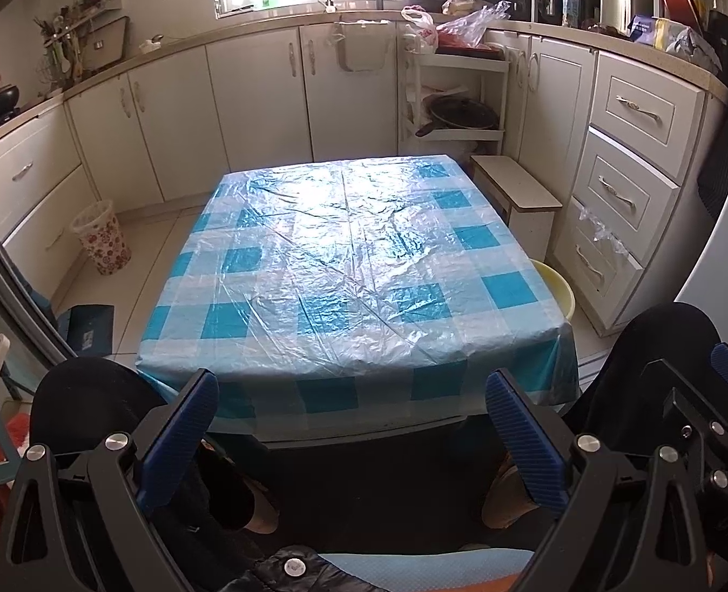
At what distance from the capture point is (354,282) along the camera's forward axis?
0.394 m

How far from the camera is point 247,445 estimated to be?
538 millimetres

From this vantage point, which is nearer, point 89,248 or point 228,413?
point 228,413

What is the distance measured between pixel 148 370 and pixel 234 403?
0.345ft

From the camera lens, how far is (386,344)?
32.7cm

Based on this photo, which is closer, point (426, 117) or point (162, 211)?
point (426, 117)

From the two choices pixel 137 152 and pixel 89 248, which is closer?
pixel 89 248

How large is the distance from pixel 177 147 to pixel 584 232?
5.012 feet

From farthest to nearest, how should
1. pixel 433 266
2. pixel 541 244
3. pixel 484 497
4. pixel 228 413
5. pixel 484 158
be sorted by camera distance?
pixel 484 158
pixel 541 244
pixel 484 497
pixel 433 266
pixel 228 413

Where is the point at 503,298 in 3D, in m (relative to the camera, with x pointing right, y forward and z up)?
(0.160, 0.361, -0.004)

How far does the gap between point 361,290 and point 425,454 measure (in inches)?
17.61

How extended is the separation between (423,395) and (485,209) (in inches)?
12.84

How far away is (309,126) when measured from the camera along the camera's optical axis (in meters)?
1.203

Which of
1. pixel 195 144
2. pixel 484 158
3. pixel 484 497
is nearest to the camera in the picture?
pixel 484 497

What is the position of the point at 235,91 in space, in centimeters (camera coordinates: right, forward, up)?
(-49.5, 104.4, 78.8)

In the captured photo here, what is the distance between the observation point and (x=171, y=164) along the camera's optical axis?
1.196 m

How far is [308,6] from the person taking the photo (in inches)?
47.37

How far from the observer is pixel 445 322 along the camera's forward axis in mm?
342

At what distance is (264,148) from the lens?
1.241m

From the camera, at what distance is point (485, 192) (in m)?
1.075

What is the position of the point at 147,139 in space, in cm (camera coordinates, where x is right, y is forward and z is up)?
(-92.0, 108.4, 65.9)

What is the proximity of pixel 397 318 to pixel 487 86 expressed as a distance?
1217 mm

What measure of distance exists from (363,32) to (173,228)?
43.89 inches
